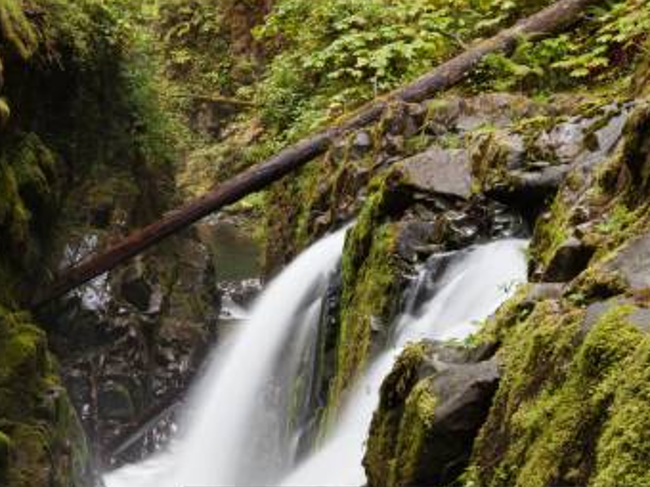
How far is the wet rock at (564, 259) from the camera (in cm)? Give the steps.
Endpoints: (581, 239), (557, 282)
Actual span ~ 29.4 cm
Apparent span = sqrt((581 - 557)**2 + (282 - 239)**2) = 49 px
Focal length ~ 960 px
Distance from the camera = focal length * actual span / apparent span = 960 * 29.4 / 49 = 576.0 cm
